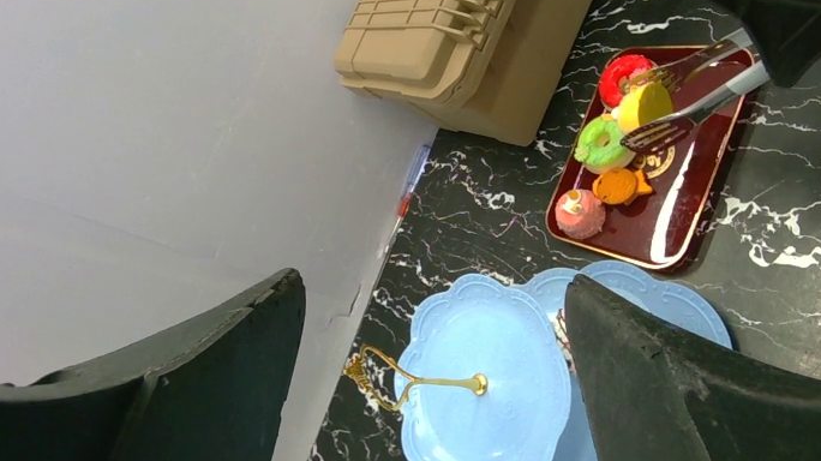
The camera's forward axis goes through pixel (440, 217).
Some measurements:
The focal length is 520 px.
Determine the 3D coordinates of the pink cake in the camera frame, defined as x right, y down, z forward, and express them in meters.
(0.150, -0.009, 0.563)
Assuming the axes x right, y down, z forward, what is the location of the green donut in meters relative to the camera?
(0.178, -0.067, 0.563)
